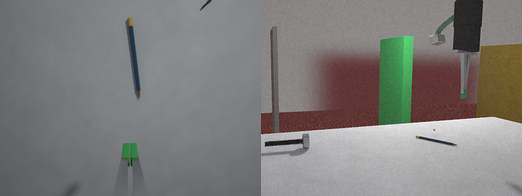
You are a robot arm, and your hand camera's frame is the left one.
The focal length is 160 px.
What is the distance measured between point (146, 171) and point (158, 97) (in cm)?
16.2

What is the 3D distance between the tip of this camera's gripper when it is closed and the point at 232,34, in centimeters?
24.6

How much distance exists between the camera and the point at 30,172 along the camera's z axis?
334mm

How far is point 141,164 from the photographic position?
32.2 cm

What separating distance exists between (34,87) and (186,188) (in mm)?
368

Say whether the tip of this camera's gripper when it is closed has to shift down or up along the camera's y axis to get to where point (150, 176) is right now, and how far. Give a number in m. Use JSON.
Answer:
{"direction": "down", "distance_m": 0.117}

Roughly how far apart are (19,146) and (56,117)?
104 mm

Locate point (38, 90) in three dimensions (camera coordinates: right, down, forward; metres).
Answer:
(-0.168, -0.014, 0.287)

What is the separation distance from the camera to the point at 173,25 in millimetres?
253

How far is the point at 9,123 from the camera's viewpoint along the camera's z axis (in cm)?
30.6

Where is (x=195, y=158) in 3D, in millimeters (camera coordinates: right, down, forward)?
(132, 121, 315)

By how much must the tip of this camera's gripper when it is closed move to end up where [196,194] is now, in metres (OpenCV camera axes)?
(0.145, 0.159, 0.180)

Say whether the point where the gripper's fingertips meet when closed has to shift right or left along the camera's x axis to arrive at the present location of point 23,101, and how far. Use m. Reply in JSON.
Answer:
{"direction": "left", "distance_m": 0.201}

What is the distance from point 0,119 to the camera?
30.4 cm

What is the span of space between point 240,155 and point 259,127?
6.6cm

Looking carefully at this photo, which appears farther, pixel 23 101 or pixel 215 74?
pixel 23 101

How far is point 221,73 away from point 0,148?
0.451 meters

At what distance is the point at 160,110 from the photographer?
0.955 ft

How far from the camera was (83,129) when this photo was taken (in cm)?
30.5

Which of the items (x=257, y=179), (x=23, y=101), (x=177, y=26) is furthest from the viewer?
(x=257, y=179)

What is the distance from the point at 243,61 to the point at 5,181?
0.533 meters

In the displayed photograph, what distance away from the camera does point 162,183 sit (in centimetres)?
33.3

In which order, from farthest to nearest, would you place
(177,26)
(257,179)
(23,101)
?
1. (257,179)
2. (23,101)
3. (177,26)

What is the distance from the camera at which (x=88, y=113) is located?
29.6 centimetres

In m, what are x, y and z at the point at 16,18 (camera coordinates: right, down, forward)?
(-0.187, -0.131, 0.256)

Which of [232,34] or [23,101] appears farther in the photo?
[23,101]
